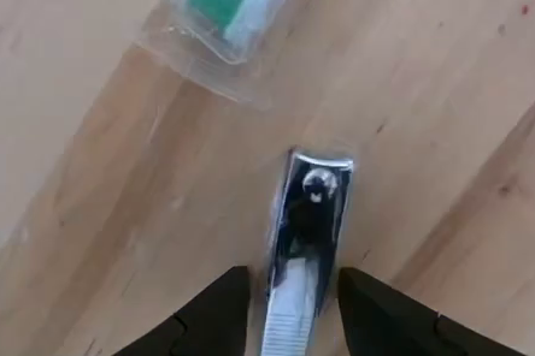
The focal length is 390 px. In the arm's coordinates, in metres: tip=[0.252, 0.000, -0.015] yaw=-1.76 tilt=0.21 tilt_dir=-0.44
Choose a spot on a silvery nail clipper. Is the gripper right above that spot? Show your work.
Silvery nail clipper: pixel (300, 277)
Where the gripper would land: (295, 288)
Gap right in the image ≈ 0.000 m
Gap up in the image ≈ 0.005 m
Image right, in the arm's axes = (cos(yaw), sin(yaw)) = (cos(-1.76), sin(-1.76)) = (-0.188, -0.982)
Image up, in the arm's axes = (-sin(yaw), cos(yaw)) = (0.982, -0.188)
Move = gap right · image right + gap up · image up = 0.000 · (-0.188, -0.982) + 0.005 · (0.982, -0.188) = (0.005, -0.001) m
Target = tip + move = (0.252, 0.000) + (0.005, -0.001) = (0.257, -0.001) m
Length of the move = √(0.005² + (-0.001)²) = 0.005 m
Lined up (within 0.02 m)? 0.005 < 0.02, so yes
